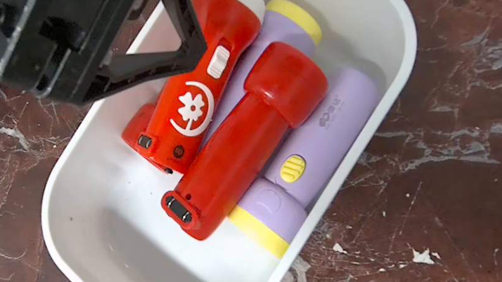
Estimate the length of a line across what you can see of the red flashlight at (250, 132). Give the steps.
Physical size ≈ 11.9 cm
Endpoints: (181, 226), (306, 57)
Size in the image = √((306 - 181)² + (226 - 57)²) = 210 px
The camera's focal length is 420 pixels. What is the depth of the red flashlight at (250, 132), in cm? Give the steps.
Distance = focal length · physical size / size in the image = 420 · 11.9 / 210 = 23.8 cm
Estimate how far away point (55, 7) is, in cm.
13.2
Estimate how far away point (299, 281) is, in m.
0.285
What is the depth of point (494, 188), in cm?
26.0
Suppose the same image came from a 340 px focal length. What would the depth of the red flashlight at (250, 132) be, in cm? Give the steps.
Distance = focal length · physical size / size in the image = 340 · 11.9 / 210 = 19.3 cm
